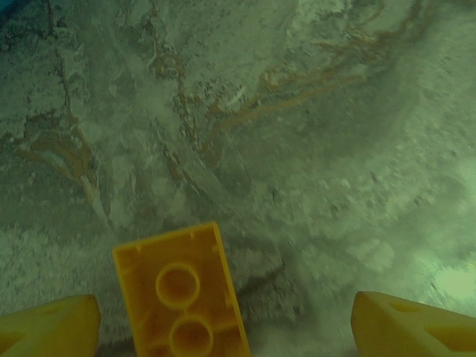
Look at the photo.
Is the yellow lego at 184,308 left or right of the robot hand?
Easy: left.
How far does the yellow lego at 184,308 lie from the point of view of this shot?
Roughly 0.096 m.
